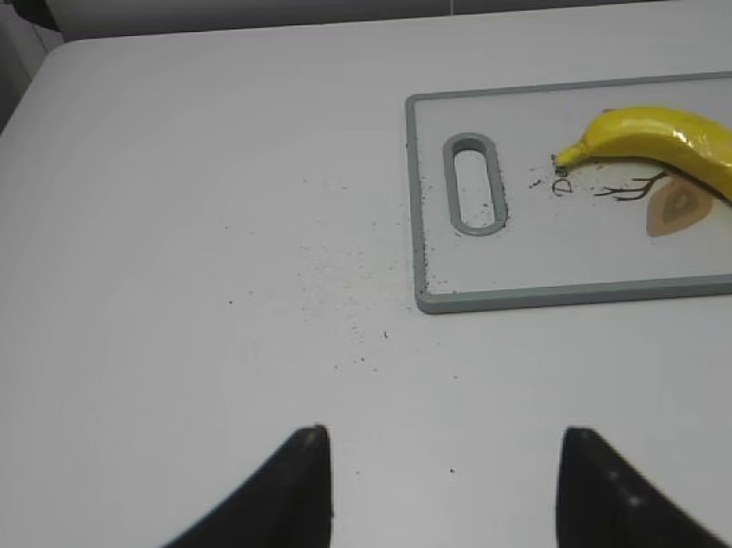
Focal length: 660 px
Prompt: With 150 millimeters more along my pointing direction, would I still be short of the cutting board at (616, 290)? Yes or no?
Response: yes

Prompt: Side offset from my fingertips to the cutting board at (616, 290) (mm)? Tell me briefly.
Response: 112 millimeters to the right or so.

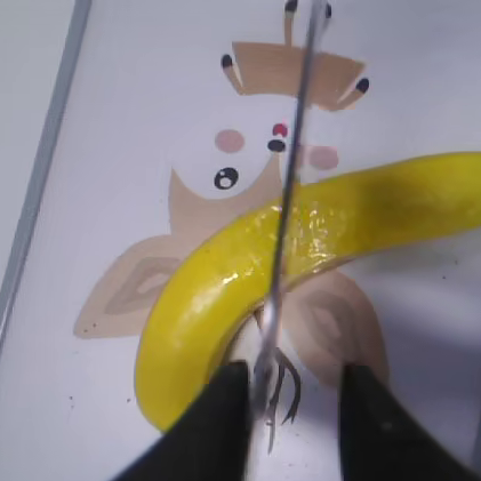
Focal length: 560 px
Prompt: With 50 millimeters more along my pointing direction, would I still be short of the banana at (352, 211)? Yes or no?
Response: yes

Prompt: Side offset from my fingertips to the banana at (352, 211) (mm)? Tell me briefly.
Response: 22 millimeters to the right or so.

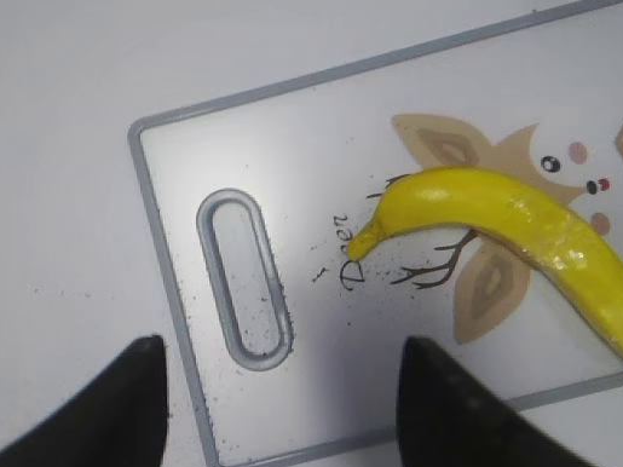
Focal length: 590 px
Prompt: With 440 millimeters more along my pointing direction, would I still be short of the board at (184, 339)? Yes or no?
Response: no

Prompt: Side offset from my fingertips to the board at (184, 339) (mm)? Tell me briefly.
Response: 56 millimeters to the left or so.

